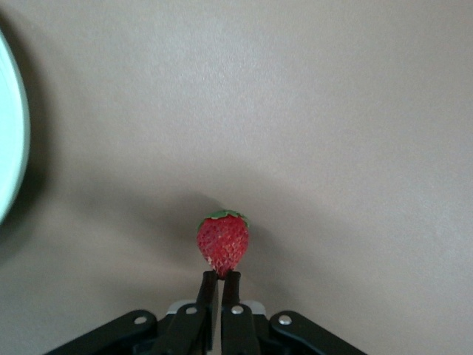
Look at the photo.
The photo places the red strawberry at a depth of 15 cm.
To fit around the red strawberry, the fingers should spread 3 cm.
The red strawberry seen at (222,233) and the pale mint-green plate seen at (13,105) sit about 14 cm from each other.
